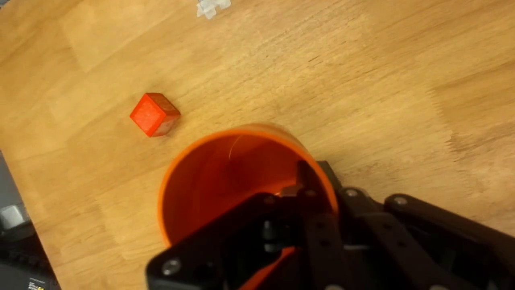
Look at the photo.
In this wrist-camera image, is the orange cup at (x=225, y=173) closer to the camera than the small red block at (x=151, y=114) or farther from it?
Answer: closer
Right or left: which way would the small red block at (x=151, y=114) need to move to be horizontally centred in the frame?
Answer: right
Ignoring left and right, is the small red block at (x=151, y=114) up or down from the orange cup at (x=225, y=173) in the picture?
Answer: up
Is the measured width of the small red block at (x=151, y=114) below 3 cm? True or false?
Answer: false
